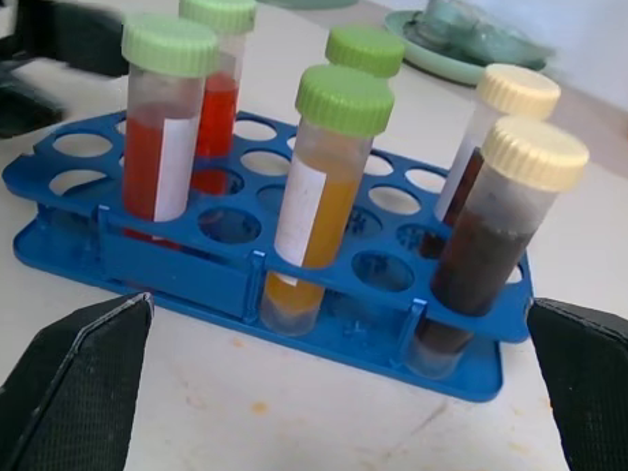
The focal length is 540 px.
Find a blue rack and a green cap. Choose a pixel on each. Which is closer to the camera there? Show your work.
Blue rack: pixel (209, 276), depth ≈ 24.5 cm
Green cap: pixel (164, 44), depth ≈ 18.7 cm
Compare the depths: 18.7 < 24.5
Closer to the camera: green cap
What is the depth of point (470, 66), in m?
0.56
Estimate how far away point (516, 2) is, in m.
0.65
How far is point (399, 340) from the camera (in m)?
0.24
